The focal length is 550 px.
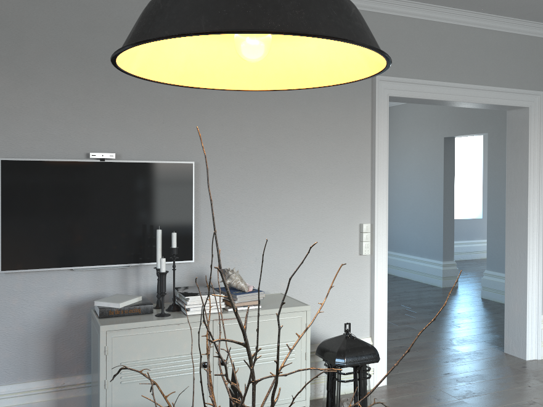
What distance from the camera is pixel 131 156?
317cm

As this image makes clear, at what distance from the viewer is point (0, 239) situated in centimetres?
286

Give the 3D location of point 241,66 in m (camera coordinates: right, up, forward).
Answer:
(-0.07, 0.31, 1.22)

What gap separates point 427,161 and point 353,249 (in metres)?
4.49

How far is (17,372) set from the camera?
296 centimetres

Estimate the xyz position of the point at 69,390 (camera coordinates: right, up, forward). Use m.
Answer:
(-1.13, -1.04, 3.06)

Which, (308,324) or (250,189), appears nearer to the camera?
(308,324)

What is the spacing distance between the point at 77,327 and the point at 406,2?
3.05 m

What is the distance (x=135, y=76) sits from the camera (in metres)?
1.08

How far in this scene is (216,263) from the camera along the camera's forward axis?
3410 millimetres

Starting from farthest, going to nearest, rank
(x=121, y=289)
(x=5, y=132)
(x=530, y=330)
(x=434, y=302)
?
1. (x=434, y=302)
2. (x=530, y=330)
3. (x=121, y=289)
4. (x=5, y=132)

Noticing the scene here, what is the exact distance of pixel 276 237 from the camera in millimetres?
3573

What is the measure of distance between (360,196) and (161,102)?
1.52m

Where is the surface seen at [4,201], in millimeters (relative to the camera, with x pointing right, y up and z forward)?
(-1412, 13, 2864)

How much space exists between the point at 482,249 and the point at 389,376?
23.3 ft

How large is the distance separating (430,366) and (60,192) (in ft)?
10.1

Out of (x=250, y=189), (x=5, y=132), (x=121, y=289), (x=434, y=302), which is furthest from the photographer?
(x=434, y=302)

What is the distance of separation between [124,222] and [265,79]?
211 cm

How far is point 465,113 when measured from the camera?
23.6 ft

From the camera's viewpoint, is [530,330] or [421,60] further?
[530,330]

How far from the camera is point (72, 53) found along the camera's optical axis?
9.88 ft

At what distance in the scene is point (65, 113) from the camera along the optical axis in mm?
3008

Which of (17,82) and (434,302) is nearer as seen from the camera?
(17,82)
